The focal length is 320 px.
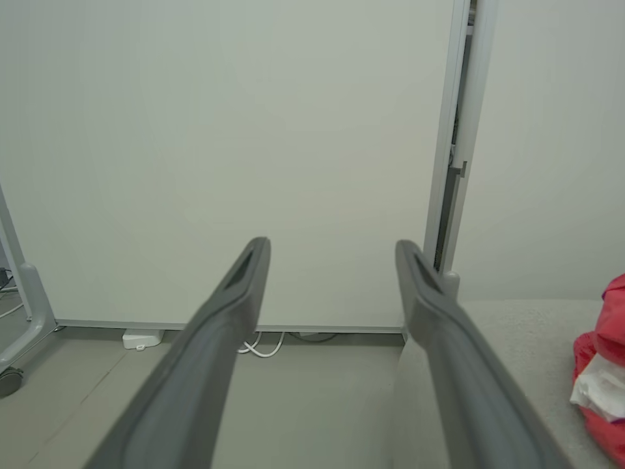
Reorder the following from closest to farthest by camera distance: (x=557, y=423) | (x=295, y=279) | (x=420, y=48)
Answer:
(x=557, y=423)
(x=420, y=48)
(x=295, y=279)

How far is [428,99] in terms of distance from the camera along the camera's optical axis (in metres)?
0.602

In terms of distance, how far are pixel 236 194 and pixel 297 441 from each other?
0.519 metres

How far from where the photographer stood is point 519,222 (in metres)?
0.677

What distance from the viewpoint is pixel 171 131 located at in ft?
2.179

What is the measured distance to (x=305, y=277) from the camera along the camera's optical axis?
2.536 feet

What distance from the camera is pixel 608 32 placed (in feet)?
1.699

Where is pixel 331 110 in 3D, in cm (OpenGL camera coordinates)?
(3.6, 24.5, -62.4)

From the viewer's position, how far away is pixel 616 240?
26.31 inches

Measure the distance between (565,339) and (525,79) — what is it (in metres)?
0.488

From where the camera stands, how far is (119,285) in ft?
2.683

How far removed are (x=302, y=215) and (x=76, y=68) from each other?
52.8 cm

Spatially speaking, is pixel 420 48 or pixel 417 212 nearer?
pixel 420 48

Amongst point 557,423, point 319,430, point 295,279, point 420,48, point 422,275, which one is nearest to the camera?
point 422,275

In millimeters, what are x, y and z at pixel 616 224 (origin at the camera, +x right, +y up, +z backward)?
(688, 23, -654)

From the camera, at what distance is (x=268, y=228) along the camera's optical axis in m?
0.728

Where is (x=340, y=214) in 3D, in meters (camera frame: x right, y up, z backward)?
(0.062, 0.044, -0.705)

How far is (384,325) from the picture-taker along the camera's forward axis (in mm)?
812

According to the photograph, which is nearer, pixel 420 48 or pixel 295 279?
pixel 420 48

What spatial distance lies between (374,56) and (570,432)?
24.08 inches

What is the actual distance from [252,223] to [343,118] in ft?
0.987

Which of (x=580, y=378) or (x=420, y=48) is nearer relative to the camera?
(x=580, y=378)

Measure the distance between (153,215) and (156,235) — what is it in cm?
4.8
